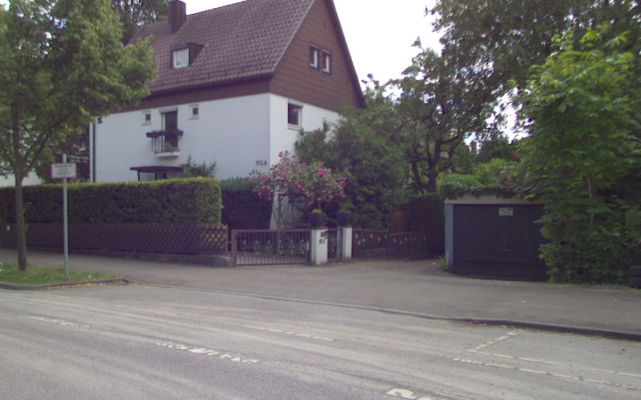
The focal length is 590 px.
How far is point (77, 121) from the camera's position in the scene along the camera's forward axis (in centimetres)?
1409

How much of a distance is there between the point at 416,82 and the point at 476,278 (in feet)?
48.3

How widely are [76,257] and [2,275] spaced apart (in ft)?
14.5

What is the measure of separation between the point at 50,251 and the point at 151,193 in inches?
225

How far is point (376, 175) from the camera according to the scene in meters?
21.3

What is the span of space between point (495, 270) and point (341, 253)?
14.5 feet

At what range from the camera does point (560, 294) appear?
1017 cm

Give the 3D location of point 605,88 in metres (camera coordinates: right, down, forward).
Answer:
(6.00, -2.32, 13.47)

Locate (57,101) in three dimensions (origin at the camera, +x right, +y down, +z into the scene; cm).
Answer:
(-618, -227, 1323)

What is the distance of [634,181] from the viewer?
1427cm

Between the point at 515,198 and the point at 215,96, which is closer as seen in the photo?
the point at 515,198

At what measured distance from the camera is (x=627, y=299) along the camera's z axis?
9546 mm

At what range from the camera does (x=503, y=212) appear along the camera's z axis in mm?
16895

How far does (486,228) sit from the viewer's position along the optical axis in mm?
17095

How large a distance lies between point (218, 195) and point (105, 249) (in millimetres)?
4646

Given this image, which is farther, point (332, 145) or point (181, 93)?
point (181, 93)

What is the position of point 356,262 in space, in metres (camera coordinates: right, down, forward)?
(1.06, 1.88, 18.60)

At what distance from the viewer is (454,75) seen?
95.4 ft

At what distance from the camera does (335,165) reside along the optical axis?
20.9 m

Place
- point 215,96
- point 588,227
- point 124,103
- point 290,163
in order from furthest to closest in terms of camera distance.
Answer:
point 215,96 → point 290,163 → point 124,103 → point 588,227

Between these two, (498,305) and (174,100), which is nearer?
(498,305)

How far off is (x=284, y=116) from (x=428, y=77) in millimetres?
7656

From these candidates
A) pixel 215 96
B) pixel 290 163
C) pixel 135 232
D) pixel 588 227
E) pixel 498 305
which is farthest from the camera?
pixel 215 96
